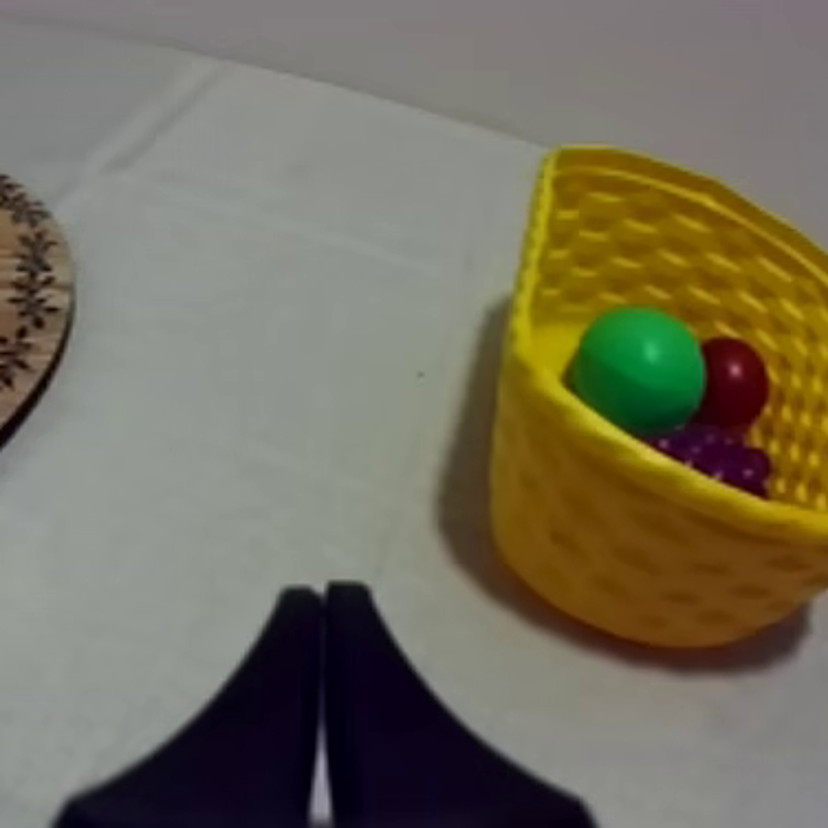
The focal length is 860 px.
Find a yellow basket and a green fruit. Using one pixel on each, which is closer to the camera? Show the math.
Yellow basket: at (679, 562), depth ≈ 26.4 cm
Green fruit: at (637, 368), depth ≈ 36.0 cm
Compare the depths: 26.4 < 36.0
Answer: yellow basket
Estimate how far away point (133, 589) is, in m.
0.294
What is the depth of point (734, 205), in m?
0.392
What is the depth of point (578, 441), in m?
0.251
